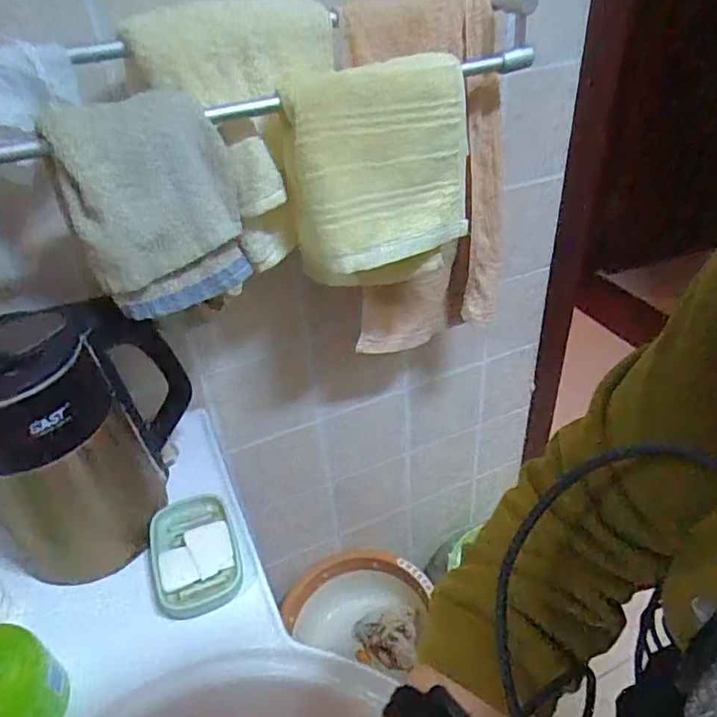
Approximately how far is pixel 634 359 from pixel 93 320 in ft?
1.503

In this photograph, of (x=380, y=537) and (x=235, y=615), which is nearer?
(x=235, y=615)

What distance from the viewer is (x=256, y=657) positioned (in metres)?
0.523

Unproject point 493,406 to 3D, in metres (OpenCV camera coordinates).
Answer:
(0.243, 0.086, 1.024)

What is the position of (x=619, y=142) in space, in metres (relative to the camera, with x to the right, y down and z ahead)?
(0.378, -0.314, 0.825)

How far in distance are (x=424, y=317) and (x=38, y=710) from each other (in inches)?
21.77

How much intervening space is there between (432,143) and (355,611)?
2.651ft

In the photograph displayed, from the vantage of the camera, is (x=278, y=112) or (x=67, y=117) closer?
(x=67, y=117)

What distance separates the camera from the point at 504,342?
3.096 ft

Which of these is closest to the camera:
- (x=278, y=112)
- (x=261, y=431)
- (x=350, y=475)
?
(x=278, y=112)

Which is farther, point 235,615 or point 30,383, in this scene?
point 235,615

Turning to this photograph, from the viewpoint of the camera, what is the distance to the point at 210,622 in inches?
21.42

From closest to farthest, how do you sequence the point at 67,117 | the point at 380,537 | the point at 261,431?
the point at 67,117 < the point at 261,431 < the point at 380,537

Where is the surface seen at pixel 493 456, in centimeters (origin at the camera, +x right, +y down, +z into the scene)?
(25.9, 18.8, 109.1)

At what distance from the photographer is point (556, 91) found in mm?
757

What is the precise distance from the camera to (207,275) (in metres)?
0.505

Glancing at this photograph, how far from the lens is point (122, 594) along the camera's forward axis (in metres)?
0.572

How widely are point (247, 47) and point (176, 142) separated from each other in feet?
0.351

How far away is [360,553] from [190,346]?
1.865ft

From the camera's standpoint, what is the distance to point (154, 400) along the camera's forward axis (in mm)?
728

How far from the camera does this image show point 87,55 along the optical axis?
0.500m

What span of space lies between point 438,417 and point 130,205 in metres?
0.651

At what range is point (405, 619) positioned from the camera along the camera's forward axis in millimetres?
1002
